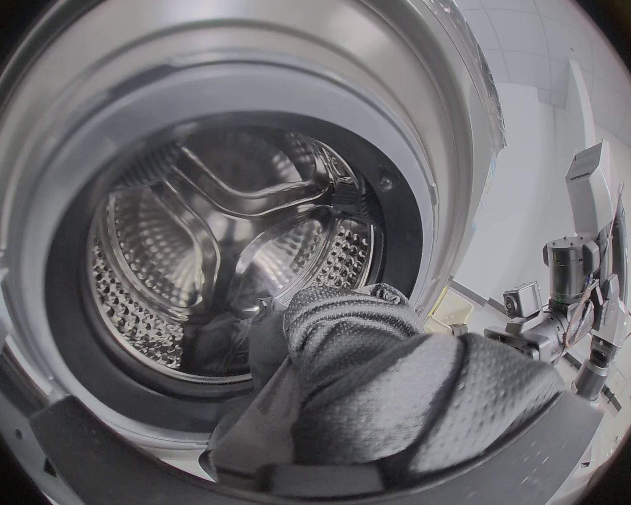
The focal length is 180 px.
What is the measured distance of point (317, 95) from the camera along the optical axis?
5.0 cm

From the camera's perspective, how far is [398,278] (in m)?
0.188

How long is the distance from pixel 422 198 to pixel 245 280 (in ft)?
1.310

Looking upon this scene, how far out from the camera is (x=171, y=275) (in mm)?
309

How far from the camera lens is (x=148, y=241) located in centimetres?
26.2

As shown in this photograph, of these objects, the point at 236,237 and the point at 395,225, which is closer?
the point at 395,225

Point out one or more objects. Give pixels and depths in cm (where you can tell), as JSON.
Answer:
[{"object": "steel drum", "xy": [211, 231], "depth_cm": 30.0}, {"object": "garment", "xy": [397, 397]}]

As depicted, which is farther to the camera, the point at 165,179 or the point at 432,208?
the point at 165,179

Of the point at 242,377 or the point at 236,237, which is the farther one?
the point at 236,237

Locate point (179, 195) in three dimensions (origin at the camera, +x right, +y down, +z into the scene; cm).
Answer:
(-23.2, -9.8, 25.3)

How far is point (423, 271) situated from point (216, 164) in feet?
1.136

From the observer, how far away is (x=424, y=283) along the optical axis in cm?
17.7

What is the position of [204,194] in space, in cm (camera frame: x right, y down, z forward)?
(-19.2, -10.2, 27.2)

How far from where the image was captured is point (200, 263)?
32.2 centimetres

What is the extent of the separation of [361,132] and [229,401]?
0.302 meters

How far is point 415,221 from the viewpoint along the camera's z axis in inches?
4.91

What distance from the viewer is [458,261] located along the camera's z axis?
221 millimetres

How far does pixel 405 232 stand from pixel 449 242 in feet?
0.285
